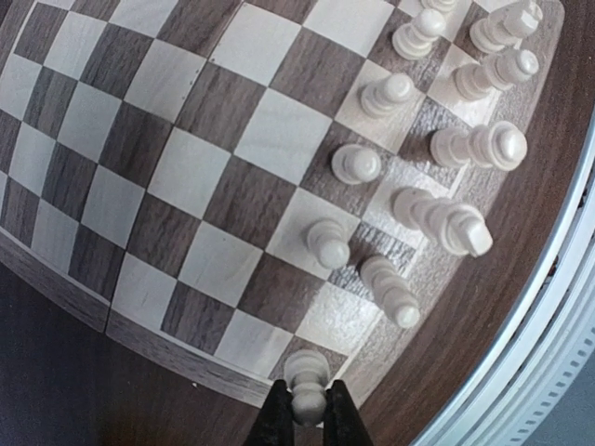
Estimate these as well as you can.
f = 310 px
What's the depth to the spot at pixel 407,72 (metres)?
0.12 metres.
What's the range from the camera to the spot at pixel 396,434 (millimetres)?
191 millimetres.
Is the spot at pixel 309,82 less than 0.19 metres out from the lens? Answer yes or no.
Yes.
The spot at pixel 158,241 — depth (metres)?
0.13 metres.
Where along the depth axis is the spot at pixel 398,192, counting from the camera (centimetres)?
13 centimetres.
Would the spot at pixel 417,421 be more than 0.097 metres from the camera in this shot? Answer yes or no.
Yes.
